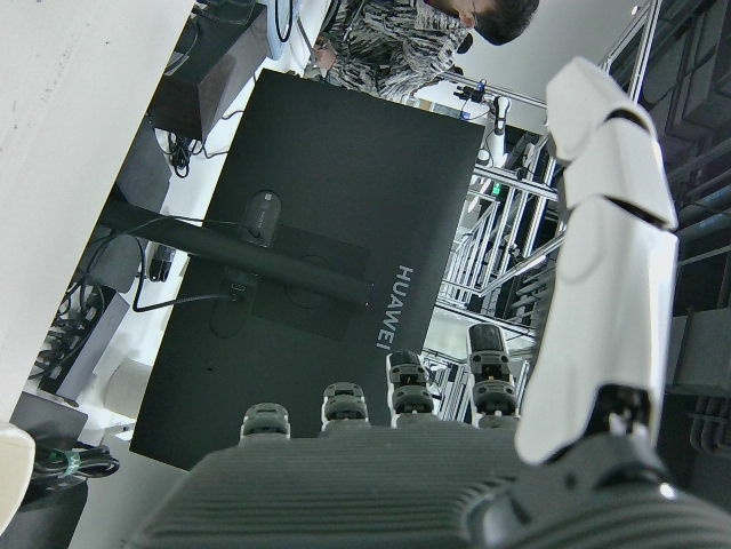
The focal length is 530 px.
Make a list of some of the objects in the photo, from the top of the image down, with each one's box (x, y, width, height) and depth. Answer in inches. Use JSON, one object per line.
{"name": "black box", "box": [148, 3, 120, 138], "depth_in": 24.6}
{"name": "black computer monitor", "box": [131, 71, 351, 398], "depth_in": 26.9}
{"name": "black cable bundle", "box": [164, 133, 38, 45], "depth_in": 29.5}
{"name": "black cable bundle", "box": [30, 277, 76, 102], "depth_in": 24.4}
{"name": "black box", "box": [39, 293, 90, 107], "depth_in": 25.0}
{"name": "white cylinder", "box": [104, 360, 48, 59], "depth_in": 30.9}
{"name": "black box", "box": [10, 392, 78, 57], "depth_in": 23.9}
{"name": "black cable bundle", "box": [32, 443, 88, 41], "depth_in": 23.7}

